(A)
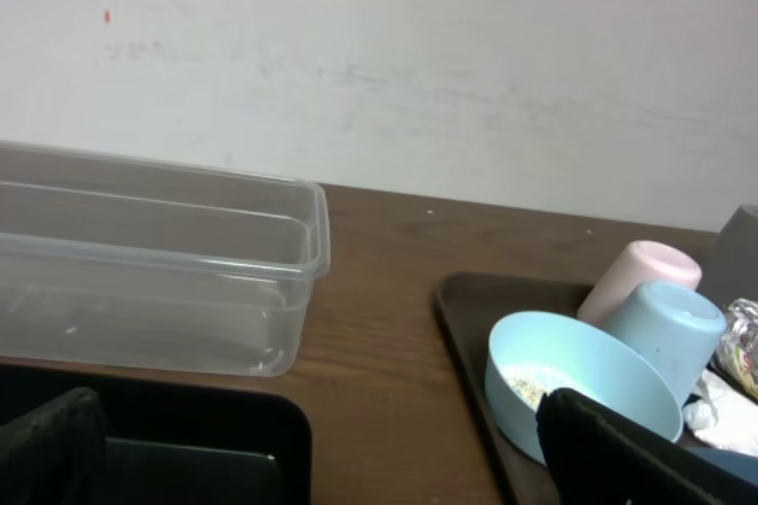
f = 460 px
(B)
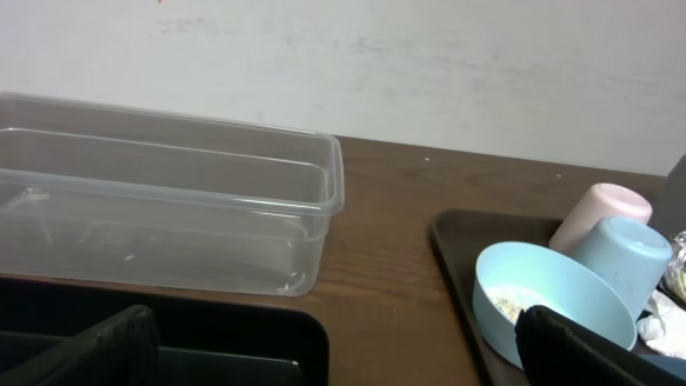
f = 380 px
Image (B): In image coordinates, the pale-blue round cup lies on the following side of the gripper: right.
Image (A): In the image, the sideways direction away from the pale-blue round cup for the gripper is left.
